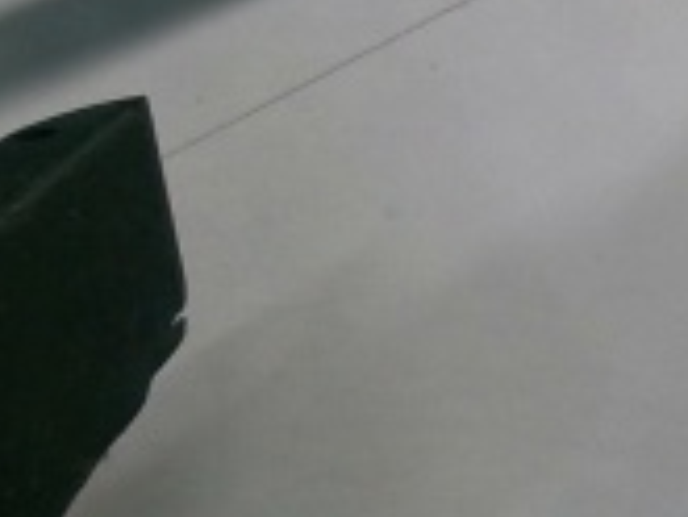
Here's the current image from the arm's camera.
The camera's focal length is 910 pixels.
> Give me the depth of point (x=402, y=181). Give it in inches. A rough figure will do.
I'd estimate 5 inches.
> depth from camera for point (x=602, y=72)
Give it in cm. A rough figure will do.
About 14 centimeters from the camera.
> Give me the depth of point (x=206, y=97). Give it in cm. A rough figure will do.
The depth is 14 centimeters.
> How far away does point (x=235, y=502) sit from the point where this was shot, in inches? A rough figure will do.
I'd say 5 inches.
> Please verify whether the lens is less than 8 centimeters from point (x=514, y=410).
no
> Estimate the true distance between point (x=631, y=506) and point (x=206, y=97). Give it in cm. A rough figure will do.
Approximately 9 centimeters.
